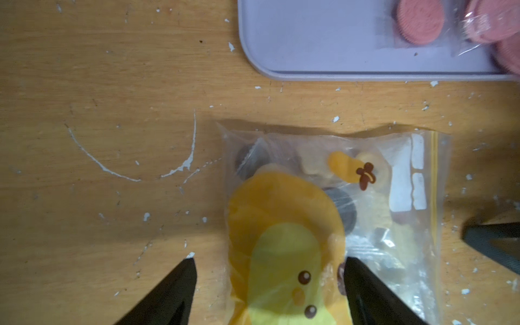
<question>Is the ziploc bag at pixel (325, 199) to the right of the fingers? Answer yes or no.</question>
<answer>Yes</answer>
<question>Measured from the camera's view, what's the offset of the ziploc bag at pixel (325, 199) from the lilac tray at pixel (306, 39) in left/right, up/down and forward/back?</question>
<answer>Right by 0.3 cm, down by 12.0 cm, back by 4.3 cm</answer>
